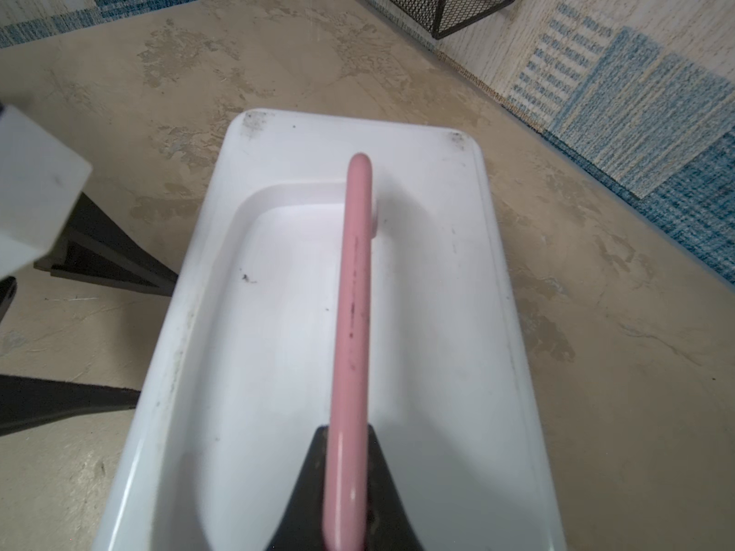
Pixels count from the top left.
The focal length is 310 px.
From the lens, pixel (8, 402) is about 10 centimetres away.
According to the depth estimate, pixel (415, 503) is 10 centimetres from the camera.
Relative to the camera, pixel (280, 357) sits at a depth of 12 centimetres.
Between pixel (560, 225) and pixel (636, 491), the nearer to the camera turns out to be pixel (636, 491).
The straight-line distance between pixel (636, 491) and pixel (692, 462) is 5 centimetres.
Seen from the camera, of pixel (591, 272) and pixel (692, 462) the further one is pixel (591, 272).
